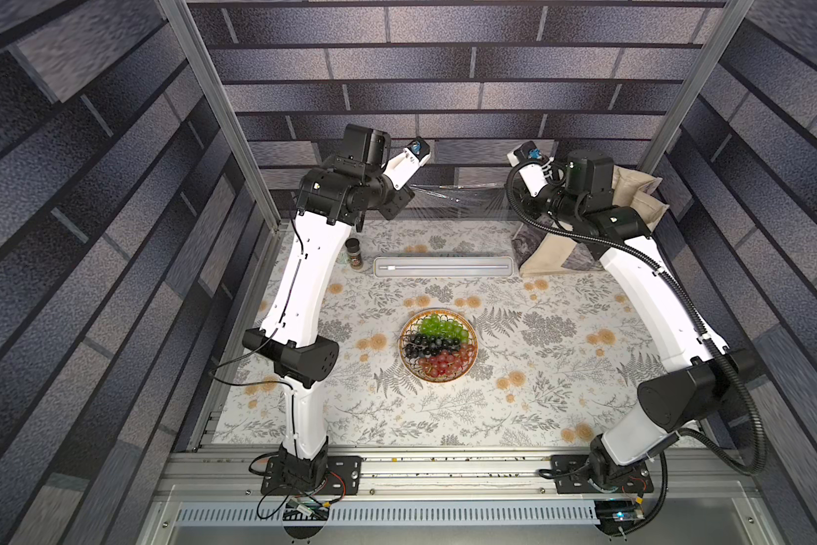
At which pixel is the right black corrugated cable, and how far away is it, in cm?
(663, 501), 71.1 cm
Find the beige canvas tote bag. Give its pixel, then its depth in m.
(632, 188), 0.964 m
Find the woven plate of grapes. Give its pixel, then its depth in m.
(438, 346), 0.899 m
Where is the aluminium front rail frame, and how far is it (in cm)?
(697, 497), 73.8 cm
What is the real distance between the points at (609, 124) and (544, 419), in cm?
80.7
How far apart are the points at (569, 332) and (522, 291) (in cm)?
16.8
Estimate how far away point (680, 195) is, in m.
0.96
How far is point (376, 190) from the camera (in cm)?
57.6
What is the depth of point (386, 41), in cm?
84.4
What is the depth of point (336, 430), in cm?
81.8
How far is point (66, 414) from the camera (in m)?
0.55
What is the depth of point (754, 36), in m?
0.75
